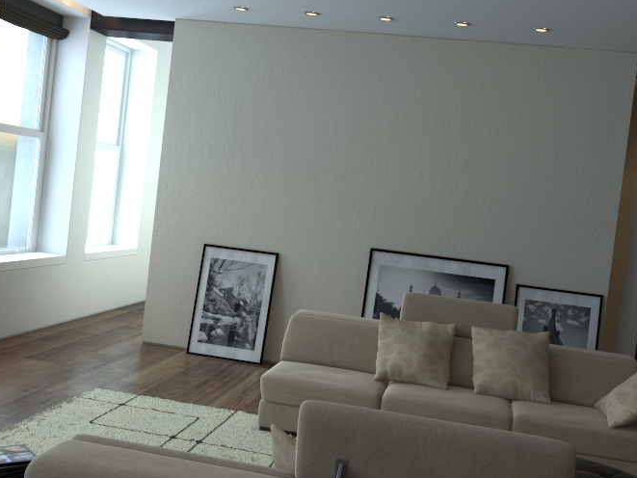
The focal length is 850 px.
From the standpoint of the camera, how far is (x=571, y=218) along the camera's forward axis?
717cm

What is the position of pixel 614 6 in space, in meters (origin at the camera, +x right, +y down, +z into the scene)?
(1.94, -1.53, 5.64)

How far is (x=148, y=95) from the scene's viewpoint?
32.8 ft

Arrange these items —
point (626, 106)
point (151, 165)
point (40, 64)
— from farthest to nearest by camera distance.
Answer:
point (151, 165) → point (40, 64) → point (626, 106)

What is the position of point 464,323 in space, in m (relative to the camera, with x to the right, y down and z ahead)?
(1.00, 0.57, 5.86)

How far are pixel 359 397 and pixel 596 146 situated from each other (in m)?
3.24

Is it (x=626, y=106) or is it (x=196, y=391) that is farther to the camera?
(x=626, y=106)

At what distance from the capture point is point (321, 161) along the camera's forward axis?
7.54m

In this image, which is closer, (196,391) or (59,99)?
(196,391)

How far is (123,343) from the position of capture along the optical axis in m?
7.76

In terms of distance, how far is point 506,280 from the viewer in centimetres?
724

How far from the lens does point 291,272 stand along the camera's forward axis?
25.0ft

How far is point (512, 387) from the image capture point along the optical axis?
18.0ft

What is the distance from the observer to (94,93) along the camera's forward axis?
8.49 metres

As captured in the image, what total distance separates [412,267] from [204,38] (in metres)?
2.79

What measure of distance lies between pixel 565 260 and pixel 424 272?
3.83ft

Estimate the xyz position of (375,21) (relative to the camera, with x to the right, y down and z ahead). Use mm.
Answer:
(462, -1768, 6944)

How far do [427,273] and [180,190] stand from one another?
7.73 ft

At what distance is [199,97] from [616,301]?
17.7 ft

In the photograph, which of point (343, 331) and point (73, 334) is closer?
point (343, 331)

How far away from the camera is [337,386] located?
5350 millimetres

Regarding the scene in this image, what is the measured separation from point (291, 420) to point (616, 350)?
139 inches

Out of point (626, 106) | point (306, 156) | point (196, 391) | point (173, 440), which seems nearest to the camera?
point (173, 440)
